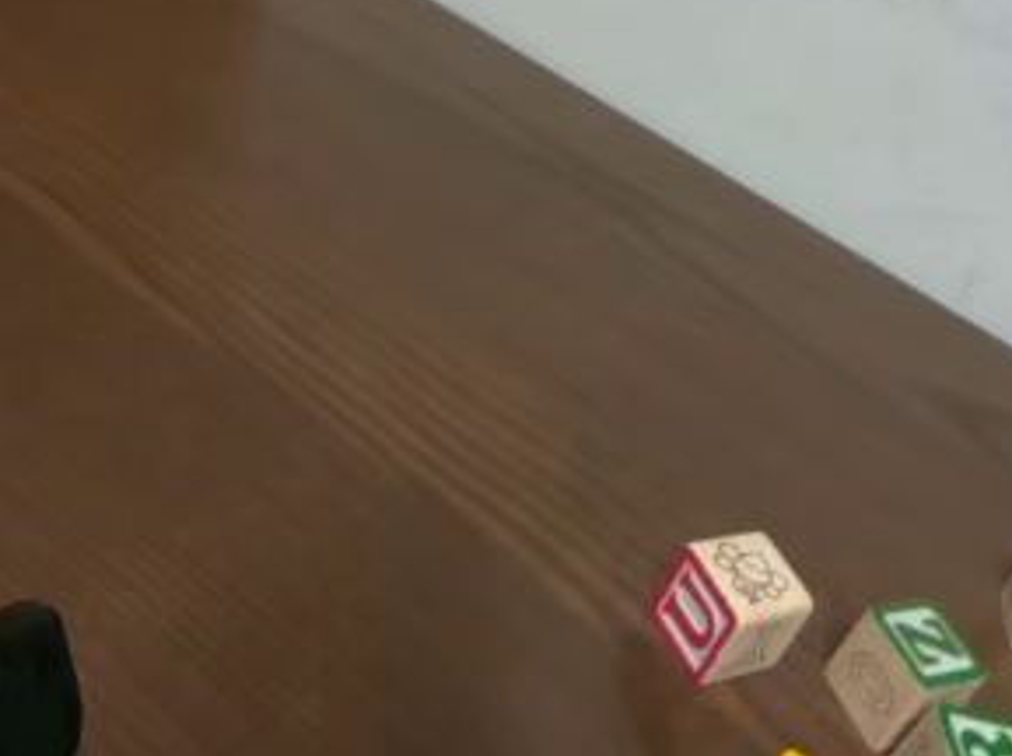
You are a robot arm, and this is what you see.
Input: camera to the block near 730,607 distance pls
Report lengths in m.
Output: 0.322m
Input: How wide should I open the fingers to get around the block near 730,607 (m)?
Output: 0.042m
